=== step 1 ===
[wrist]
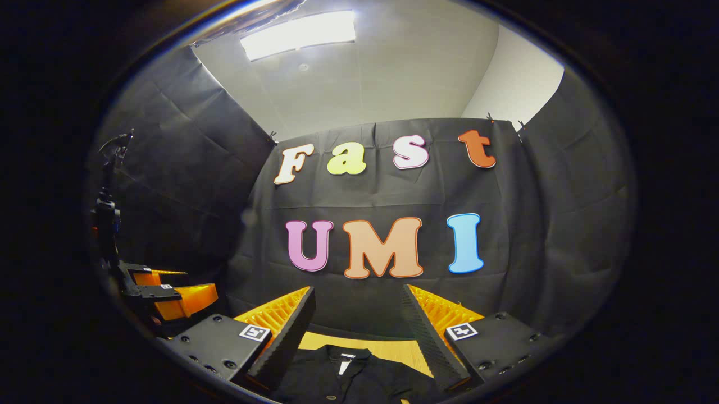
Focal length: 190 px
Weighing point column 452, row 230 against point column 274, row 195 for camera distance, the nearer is point column 452, row 230.
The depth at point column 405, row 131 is 37.8 inches.
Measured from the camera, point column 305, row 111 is 78.8 inches away.
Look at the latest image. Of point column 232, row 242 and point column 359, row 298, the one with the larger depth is point column 232, row 242.
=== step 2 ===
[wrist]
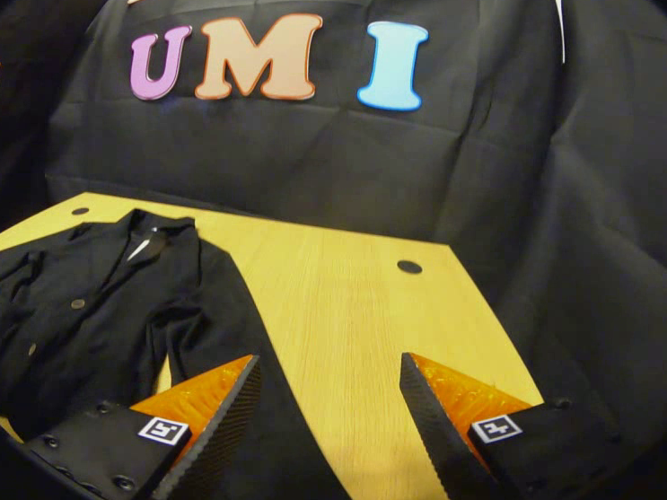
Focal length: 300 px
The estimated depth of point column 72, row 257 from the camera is 15.7 inches.
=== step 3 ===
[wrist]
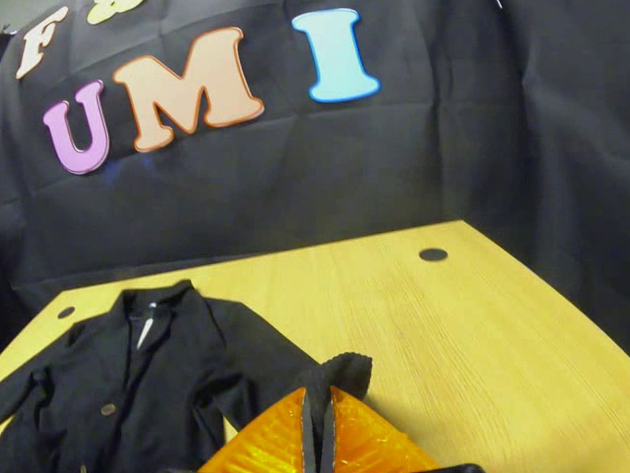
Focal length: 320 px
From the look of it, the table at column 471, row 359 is 11.6 inches from the camera.
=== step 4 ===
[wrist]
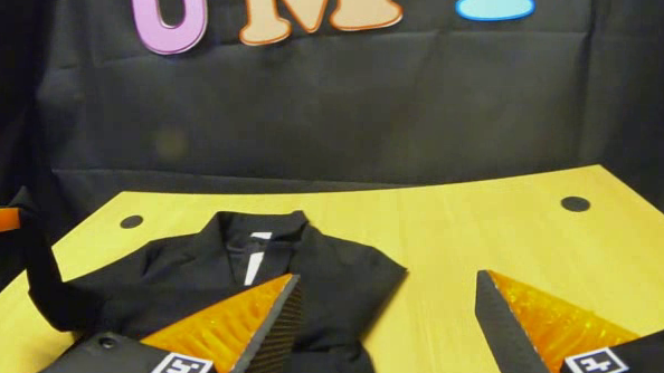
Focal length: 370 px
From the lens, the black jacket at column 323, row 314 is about 15.5 inches away.
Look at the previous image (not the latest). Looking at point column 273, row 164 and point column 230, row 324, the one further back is point column 273, row 164.
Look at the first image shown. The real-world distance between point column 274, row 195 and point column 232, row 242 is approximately 18.1 inches.
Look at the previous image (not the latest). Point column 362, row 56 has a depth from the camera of 25.2 inches.
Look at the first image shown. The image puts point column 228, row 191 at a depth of 36.3 inches.
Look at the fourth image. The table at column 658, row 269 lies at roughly 12.9 inches from the camera.
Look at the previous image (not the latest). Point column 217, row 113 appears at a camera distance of 28.1 inches.
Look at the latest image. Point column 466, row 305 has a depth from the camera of 15.1 inches.
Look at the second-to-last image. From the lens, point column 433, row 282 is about 18.8 inches away.
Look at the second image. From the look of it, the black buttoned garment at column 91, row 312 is 11.2 inches from the camera.
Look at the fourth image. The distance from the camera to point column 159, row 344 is 3.8 inches.
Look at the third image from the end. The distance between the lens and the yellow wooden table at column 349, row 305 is 16.9 inches.
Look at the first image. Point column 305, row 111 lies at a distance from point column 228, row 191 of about 70.7 inches.
